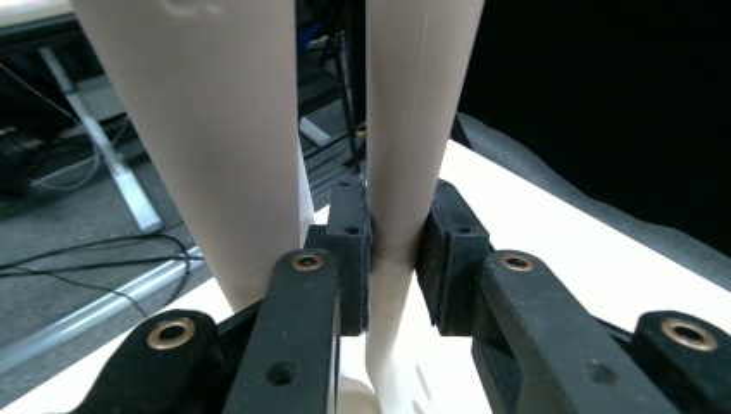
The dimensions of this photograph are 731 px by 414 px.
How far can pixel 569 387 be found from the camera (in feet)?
0.159

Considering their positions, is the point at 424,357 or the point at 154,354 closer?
the point at 154,354

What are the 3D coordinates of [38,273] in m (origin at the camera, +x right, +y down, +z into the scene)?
(-1.080, 0.219, 1.230)

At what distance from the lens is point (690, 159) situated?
41.84 inches

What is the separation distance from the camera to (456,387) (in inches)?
13.97

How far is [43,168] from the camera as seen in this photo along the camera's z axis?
1605 millimetres

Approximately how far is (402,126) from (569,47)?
1.372 m

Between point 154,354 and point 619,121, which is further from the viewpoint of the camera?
point 619,121

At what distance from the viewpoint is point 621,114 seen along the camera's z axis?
3.786ft

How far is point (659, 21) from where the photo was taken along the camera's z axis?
3.159ft

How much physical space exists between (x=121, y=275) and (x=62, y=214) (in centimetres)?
44.4

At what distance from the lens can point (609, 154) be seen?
1.254 metres

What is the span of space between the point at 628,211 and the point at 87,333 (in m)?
1.784

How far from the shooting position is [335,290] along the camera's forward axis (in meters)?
0.068

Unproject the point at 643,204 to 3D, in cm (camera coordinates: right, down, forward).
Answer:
(93.3, -1.0, 124.2)

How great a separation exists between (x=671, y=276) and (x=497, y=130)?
1.271 m

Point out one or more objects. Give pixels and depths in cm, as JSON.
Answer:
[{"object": "hanging beige utensil handle", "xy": [406, 173], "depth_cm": 8.0}]
